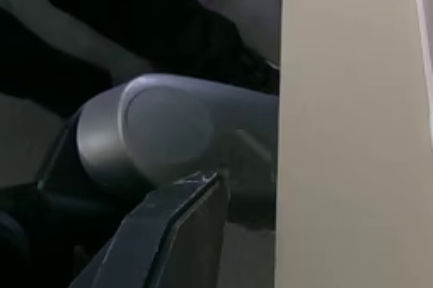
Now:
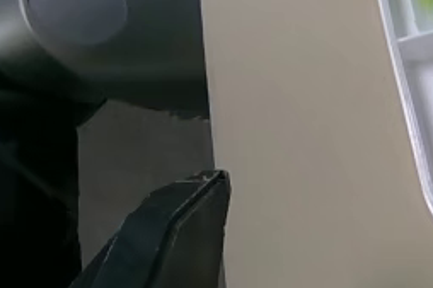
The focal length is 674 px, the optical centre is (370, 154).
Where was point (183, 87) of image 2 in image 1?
[255, 206]
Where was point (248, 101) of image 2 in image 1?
[311, 267]
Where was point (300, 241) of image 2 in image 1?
out of view
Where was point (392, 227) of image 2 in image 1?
out of view
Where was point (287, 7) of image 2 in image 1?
[355, 180]
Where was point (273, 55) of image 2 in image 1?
[338, 225]
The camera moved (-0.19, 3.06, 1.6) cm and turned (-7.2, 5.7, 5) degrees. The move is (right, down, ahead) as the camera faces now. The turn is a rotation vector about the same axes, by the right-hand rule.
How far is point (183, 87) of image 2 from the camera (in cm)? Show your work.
In image 1: (255, 206)
Lens distortion: small
Without the rotation = (255, 206) rotated by (7.2, -5.7, -5) degrees = (186, 134)
Parallax in y = 134 − 87 = 47 px
Pixels from centre = 134 − 154 = -20 px
Depth = (focal length × move down − pixels from centre × move ahead) / parallax = (674 × 3.06 − (-20) × 1.6) / 47 = (2062.44 − (-32)) / 47 = 2094.44 / 47 = 44.6 cm
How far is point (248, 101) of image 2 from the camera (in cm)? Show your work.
In image 1: (311, 267)
Lens distortion: small
Without the rotation = (311, 267) rotated by (7.2, -5.7, -5) degrees = (250, 190)
Parallax in y = 190 − 101 = 89 px
Pixels from centre = 190 − 154 = 36 px
Depth = (focal length × move down − pixels from centre × move ahead) / parallax = (674 × 3.06 − 36 × 1.6) / 89 = (2062.44 − 57.6) / 89 = 2004.84 / 89 = 22.5 cm
